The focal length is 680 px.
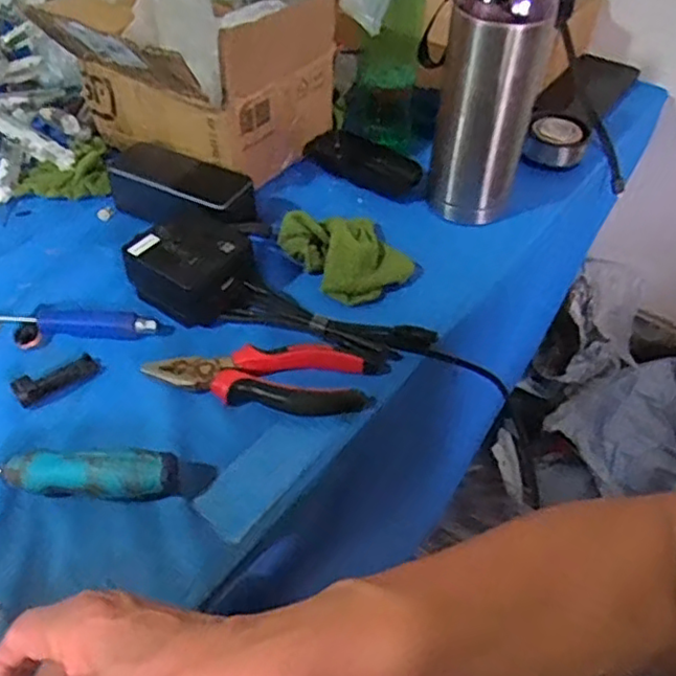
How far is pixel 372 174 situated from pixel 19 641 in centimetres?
50.0

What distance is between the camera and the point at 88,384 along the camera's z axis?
1.606ft

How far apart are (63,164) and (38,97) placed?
13.4 centimetres

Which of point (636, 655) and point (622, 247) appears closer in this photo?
point (636, 655)

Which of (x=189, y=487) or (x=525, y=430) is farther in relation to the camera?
(x=525, y=430)

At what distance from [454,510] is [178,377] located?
2.297 feet

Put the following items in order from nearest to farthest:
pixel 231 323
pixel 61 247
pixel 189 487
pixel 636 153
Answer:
1. pixel 189 487
2. pixel 231 323
3. pixel 61 247
4. pixel 636 153

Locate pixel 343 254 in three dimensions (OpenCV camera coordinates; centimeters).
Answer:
(0.5, -6.8, 55.5)

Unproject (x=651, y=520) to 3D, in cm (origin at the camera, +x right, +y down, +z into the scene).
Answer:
(15.0, 8.7, 32.3)

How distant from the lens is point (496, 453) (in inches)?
39.61

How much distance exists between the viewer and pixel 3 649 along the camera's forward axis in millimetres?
320

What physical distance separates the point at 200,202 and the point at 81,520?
275 mm

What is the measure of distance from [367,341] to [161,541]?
20.2cm

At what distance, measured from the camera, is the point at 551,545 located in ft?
1.053

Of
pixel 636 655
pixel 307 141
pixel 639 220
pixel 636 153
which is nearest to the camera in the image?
pixel 636 655

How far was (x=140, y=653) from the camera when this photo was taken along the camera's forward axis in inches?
11.17

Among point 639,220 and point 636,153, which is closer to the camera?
point 636,153

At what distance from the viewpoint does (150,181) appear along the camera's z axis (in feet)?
1.915

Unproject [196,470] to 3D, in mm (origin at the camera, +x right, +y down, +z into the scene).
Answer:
(-92, 86, 440)

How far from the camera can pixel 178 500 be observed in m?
0.425

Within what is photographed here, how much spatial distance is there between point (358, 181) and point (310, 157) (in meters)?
0.057

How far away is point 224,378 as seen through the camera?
0.475 m

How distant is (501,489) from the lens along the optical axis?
101.1cm
